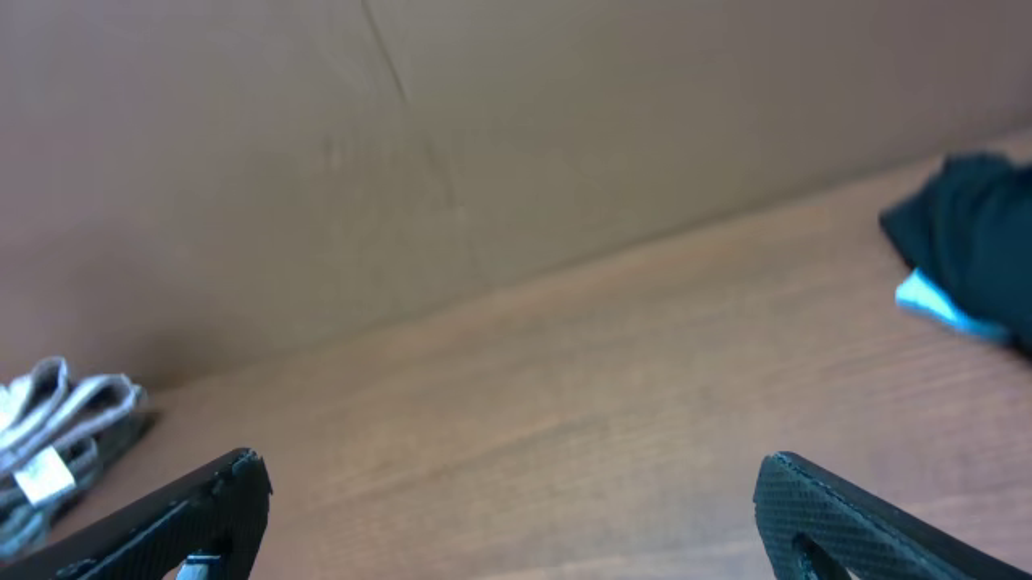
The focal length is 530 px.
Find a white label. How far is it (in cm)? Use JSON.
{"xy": [44, 477], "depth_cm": 55.1}
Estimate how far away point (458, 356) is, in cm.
55.3
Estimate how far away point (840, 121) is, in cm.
53.8
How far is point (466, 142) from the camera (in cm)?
55.4
